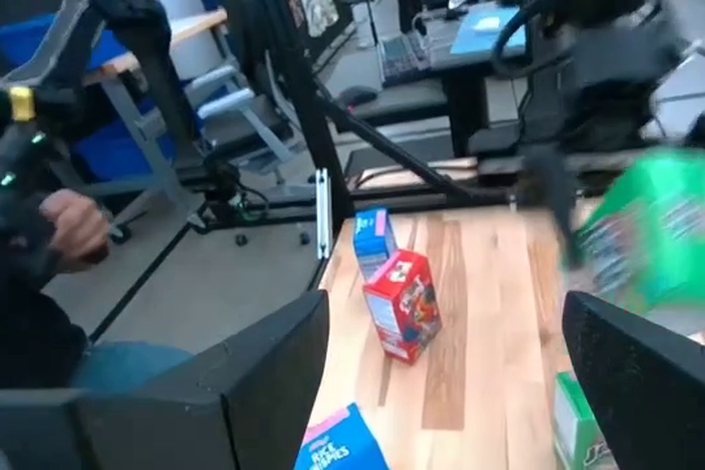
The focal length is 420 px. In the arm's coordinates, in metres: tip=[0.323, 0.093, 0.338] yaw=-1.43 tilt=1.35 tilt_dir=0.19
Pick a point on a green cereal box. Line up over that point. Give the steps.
Green cereal box: at (663, 268)
Going straight down, the gripper lands: below the image
Error right in the image ≈ 0.084 m
Error up in the image ≈ 0.055 m
Image right, in the arm's axes = (cos(yaw), sin(yaw)) = (cos(-1.43), sin(-1.43)) = (0.140, -0.990)
Image up, in the arm's axes = (-sin(yaw), cos(yaw)) = (0.990, 0.140)
Move = error right × image right + error up × image up = 0.084 × (0.140, -0.990) + 0.055 × (0.990, 0.140) = (0.066, -0.075) m
New position = tip + move = (0.323, 0.093) + (0.066, -0.075) = (0.389, 0.018) m
Distance to move = √(0.066² + (-0.075)²) = 0.100 m
Lined up to begin with (within 0.02 m)? 0.100 ≥ 0.02, so no
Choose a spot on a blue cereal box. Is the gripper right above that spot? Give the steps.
Blue cereal box: at (340, 448)
Going straight down, the gripper lands: below the image
Error right in the image ≈ -0.111 m
Error up in the image ≈ 0.099 m
Image right, in the arm's axes = (cos(yaw), sin(yaw)) = (cos(-1.43), sin(-1.43)) = (0.140, -0.990)
Image up, in the arm's axes = (-sin(yaw), cos(yaw)) = (0.990, 0.140)
Move = error right × image right + error up × image up = -0.111 × (0.140, -0.990) + 0.099 × (0.990, 0.140) = (0.082, 0.124) m
New position = tip + move = (0.323, 0.093) + (0.082, 0.124) = (0.405, 0.217) m
Distance to move = √(0.082² + 0.124²) = 0.149 m
Lined up (within 0.02 m)? 0.149 ≥ 0.02, so no
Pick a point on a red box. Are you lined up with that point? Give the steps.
Red box: at (400, 293)
Going straight down, the gripper lands: below the image
Error right in the image ≈ -0.068 m
Error up in the image ≈ 0.266 m
Image right, in the arm's axes = (cos(yaw), sin(yaw)) = (cos(-1.43), sin(-1.43)) = (0.140, -0.990)
Image up, in the arm's axes = (-sin(yaw), cos(yaw)) = (0.990, 0.140)
Move = error right × image right + error up × image up = -0.068 × (0.140, -0.990) + 0.266 × (0.990, 0.140) = (0.254, 0.105) m
New position = tip + move = (0.323, 0.093) + (0.254, 0.105) = (0.577, 0.198) m
Distance to move = √(0.254² + 0.105²) = 0.275 m
Lined up (within 0.02 m)? 0.275 ≥ 0.02, so no
